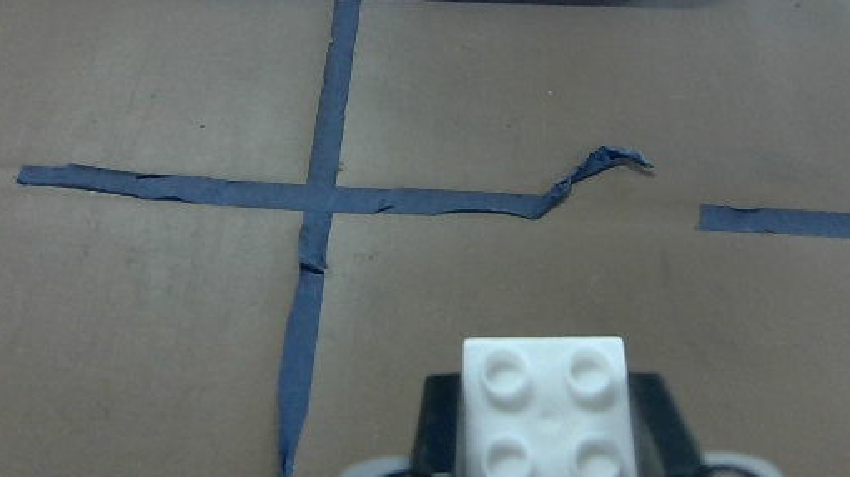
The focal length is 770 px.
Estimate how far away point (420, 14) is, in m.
0.316
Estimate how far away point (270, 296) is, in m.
0.250
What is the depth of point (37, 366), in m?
0.232
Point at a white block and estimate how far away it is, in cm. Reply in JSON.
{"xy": [544, 447], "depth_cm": 13.2}
